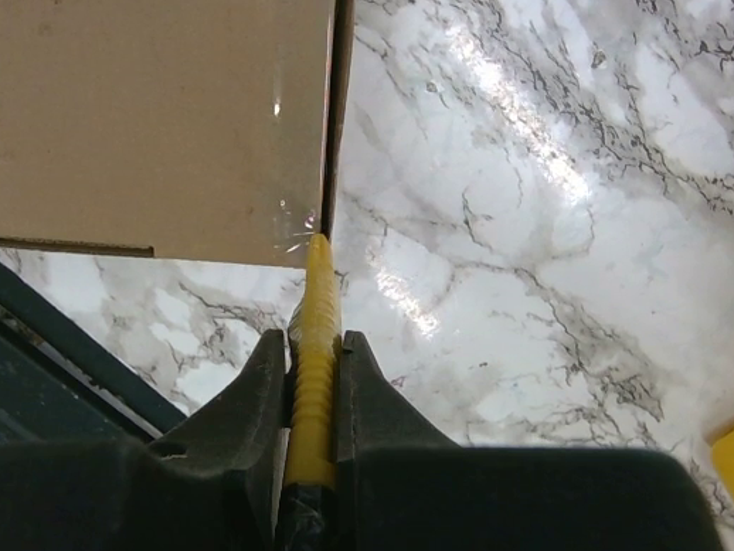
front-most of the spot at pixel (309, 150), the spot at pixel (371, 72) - The spot at pixel (309, 150)
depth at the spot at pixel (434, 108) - 24.2 centimeters
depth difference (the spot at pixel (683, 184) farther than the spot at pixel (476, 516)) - 22.3 centimeters
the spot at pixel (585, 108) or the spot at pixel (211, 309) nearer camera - The spot at pixel (585, 108)
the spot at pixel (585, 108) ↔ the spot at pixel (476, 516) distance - 24.0 centimeters
